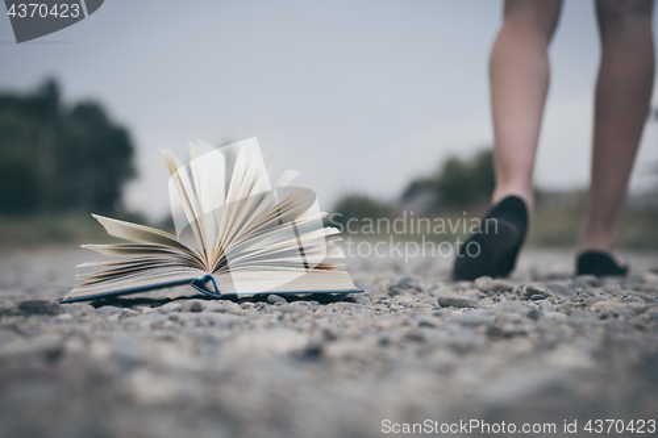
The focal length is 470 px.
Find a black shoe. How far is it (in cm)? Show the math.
Pixel: (494, 242)
Edges: (465, 279), (524, 203)
Size in the image = √((524 - 465)² + (279 - 203)²) = 96 px
Physical size ≈ 17.0 cm
Distance from the camera = focal length × physical size / size in the image = 470 × 17.0 / 96 = 83.2 cm
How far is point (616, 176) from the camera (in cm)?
97.8
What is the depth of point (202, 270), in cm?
62.0
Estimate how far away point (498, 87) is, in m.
0.913
